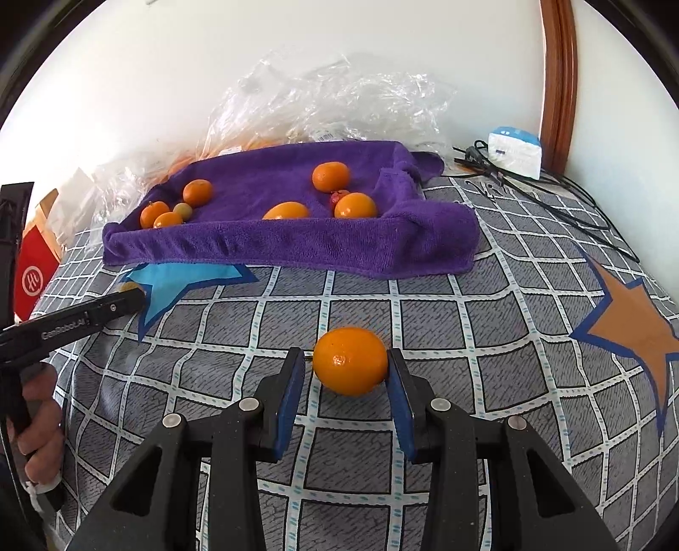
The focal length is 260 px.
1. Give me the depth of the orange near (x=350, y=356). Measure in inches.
Looks like 4.1 in.
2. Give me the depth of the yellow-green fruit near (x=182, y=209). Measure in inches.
Looks like 9.9 in.
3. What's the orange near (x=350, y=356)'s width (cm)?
My estimate is 3.2 cm.
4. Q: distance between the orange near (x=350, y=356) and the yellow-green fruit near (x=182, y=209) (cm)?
Looks like 27.0 cm.
